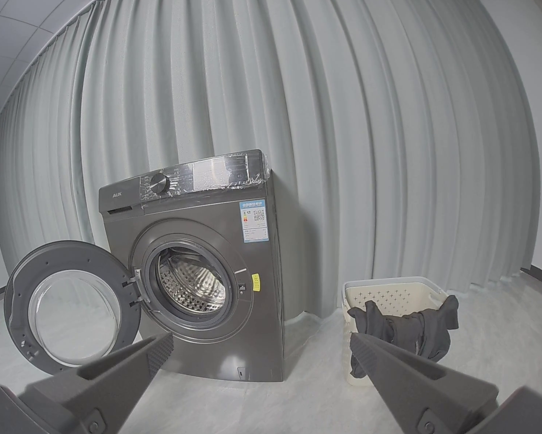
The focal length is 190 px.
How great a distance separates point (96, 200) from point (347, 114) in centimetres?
156.6

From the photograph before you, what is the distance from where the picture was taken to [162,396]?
49.0 centimetres

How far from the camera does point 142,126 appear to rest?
953 millimetres

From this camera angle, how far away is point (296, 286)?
99.5 centimetres

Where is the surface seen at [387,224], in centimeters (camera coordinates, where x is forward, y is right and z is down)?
(90.7, 60.6, 2.9)

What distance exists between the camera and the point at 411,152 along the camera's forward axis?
871 mm

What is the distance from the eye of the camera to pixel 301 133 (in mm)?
896

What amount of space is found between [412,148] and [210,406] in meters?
1.500

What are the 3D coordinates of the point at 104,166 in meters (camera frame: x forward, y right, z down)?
(0.919, -1.016, -0.346)

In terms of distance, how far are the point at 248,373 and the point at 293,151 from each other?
101.0 cm

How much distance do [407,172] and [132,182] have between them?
1.219 metres

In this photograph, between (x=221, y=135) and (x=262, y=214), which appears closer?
(x=262, y=214)

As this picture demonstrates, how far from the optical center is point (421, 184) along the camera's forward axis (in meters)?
0.864

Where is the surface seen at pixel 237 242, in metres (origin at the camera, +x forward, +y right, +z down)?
(0.508, -0.090, 0.068)

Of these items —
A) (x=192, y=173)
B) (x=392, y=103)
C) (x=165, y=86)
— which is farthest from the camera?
(x=165, y=86)

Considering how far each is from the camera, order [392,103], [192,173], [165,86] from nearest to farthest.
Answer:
1. [192,173]
2. [392,103]
3. [165,86]

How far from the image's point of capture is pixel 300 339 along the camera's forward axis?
83.8cm

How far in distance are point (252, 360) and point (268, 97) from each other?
1.105 meters

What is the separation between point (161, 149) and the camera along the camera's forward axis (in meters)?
0.915

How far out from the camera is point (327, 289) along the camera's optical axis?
3.139 ft

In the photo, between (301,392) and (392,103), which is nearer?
(301,392)

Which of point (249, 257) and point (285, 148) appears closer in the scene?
point (249, 257)

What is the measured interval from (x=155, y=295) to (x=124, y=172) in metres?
0.871
